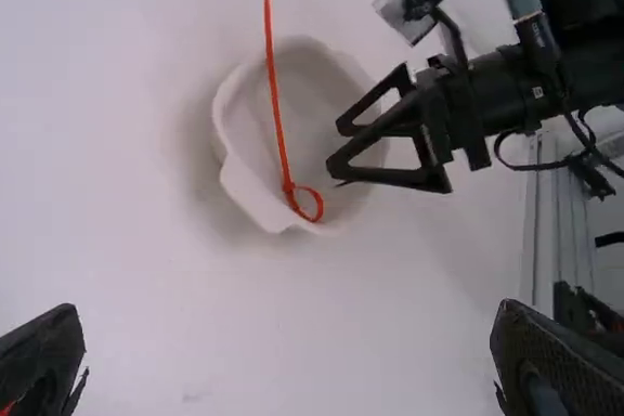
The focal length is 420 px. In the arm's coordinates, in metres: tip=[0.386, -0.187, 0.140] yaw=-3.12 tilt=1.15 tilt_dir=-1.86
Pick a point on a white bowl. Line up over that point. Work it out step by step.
White bowl: pixel (229, 161)
Where the gripper would land: (98, 397)
Offset right in the image: about 0.040 m
Offset up in the image: about 0.137 m
Image right, in the arm's axes = (cos(yaw), sin(yaw)) = (cos(-3.12), sin(-3.12)) = (-1.000, -0.022)
Image up, in the arm's axes = (-sin(yaw), cos(yaw)) = (0.022, -1.000)
Move = offset right * image right + offset up * image up = 0.040 * (-1.000, -0.022) + 0.137 * (0.022, -1.000) = (-0.037, -0.138) m
Goal = tip + move = (0.386, -0.187) + (-0.037, -0.138) = (0.349, -0.325) m
Length of the move = sqrt((-0.037)^2 + (-0.138)^2) = 0.143 m
Lined up before the move (within 0.02 m)? 0.143 >= 0.02, so no
